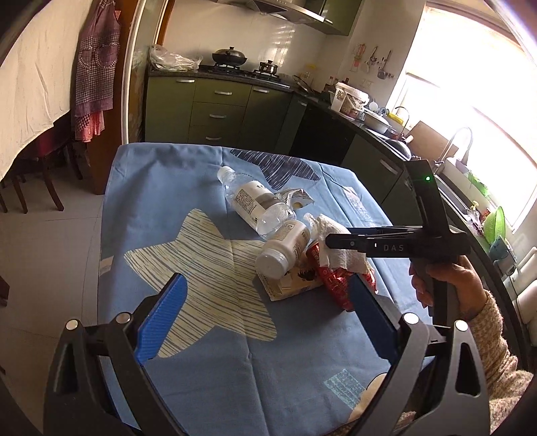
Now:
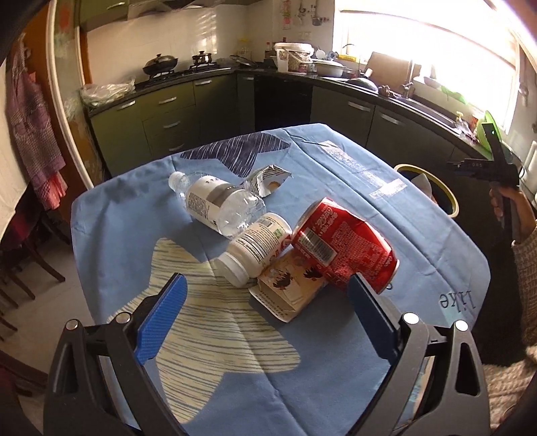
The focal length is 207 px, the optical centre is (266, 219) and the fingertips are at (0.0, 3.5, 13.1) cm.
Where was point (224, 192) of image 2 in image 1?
[270, 199]
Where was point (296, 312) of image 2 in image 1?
[282, 296]
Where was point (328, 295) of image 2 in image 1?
[309, 296]
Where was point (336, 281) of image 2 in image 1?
[333, 287]
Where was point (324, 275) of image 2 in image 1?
[322, 279]
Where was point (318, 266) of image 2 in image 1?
[324, 272]
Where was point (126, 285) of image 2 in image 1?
[155, 231]
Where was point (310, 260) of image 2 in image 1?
[311, 266]
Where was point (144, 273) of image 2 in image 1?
[173, 229]
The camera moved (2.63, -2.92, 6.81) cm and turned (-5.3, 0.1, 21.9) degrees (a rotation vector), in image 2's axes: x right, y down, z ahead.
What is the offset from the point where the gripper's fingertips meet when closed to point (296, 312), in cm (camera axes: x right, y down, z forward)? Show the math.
In image 1: (282, 296)
Lens distortion: small
With the camera's turn undone = (282, 296) rotated by (5.3, -0.1, -21.9) degrees = (304, 264)
Shift in y = 264 - 312 = -48 px
Pixels from centre = 264 - 219 = 45 px
Depth = (focal length · move down - pixels from centre · move ahead) / shift = (207 · (-2.92) - 45 · 6.81) / (-48) = (-604.44 - 306.45) / (-48) = -910.89 / (-48) = 19.0 cm
Right of the camera ≈ 3.0 cm
Down from the camera ≈ 9.2 cm
From the fingertips = (right, down, depth) - fingertips = (3.0, 9.2, 19.0) - (0.0, 3.5, 13.1) = (3.0, 5.7, 5.9) cm
Between the fingers? no
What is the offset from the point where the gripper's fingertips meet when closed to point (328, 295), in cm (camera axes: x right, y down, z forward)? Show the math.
In image 1: (309, 296)
Lens distortion: small
With the camera's turn undone = (309, 296) rotated by (5.3, -0.1, -21.9) degrees = (329, 255)
Shift in y = 255 - 295 = -40 px
Pixels from centre = 255 - 219 = 36 px
Depth = (focal length · move down - pixels from centre · move ahead) / shift = (207 · (-2.92) - 36 · 6.81) / (-40) = (-604.44 - 245.16) / (-40) = -849.6 / (-40) = 21.2 cm
Right of the camera ≈ 6.9 cm
Down from the camera ≈ 8.4 cm
From the fingertips = (right, down, depth) - fingertips = (6.9, 8.4, 21.2) - (0.0, 3.5, 13.1) = (6.9, 4.9, 8.1) cm
Between the fingers? no
